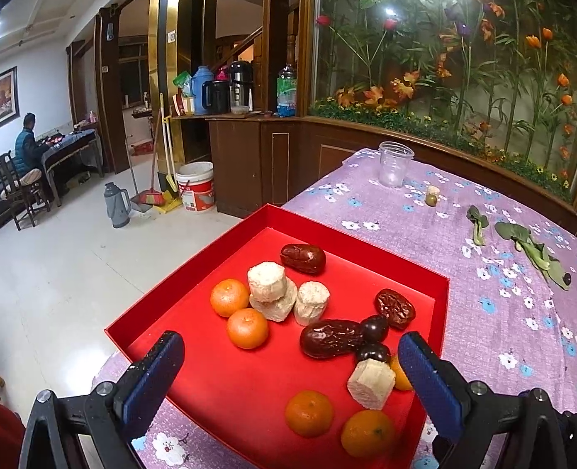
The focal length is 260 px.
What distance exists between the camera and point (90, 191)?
247.9 cm

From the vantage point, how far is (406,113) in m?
1.18

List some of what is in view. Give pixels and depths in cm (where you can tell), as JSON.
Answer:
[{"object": "red tray", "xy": [193, 298], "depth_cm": 22.7}, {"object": "clear plastic cup", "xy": [393, 163]}]

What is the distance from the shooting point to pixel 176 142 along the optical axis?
6.056 feet

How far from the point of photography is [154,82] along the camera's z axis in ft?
5.45

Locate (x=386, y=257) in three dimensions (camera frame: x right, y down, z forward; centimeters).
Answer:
(10.6, 2.3, 26.0)

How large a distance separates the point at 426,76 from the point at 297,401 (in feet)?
4.81

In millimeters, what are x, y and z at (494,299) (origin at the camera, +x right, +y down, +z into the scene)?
(270, 77, 245)

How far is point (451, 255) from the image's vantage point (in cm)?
31.8

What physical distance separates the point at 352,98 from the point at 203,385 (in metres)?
1.48

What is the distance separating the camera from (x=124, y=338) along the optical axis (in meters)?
0.17

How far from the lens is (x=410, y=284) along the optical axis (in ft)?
0.84

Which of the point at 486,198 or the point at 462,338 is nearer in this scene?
the point at 462,338

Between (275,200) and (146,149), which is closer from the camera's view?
(275,200)

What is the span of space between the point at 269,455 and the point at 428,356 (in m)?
0.13

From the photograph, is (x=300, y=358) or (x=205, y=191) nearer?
(x=300, y=358)

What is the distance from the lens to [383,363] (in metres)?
0.16

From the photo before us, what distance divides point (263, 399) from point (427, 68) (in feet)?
4.88
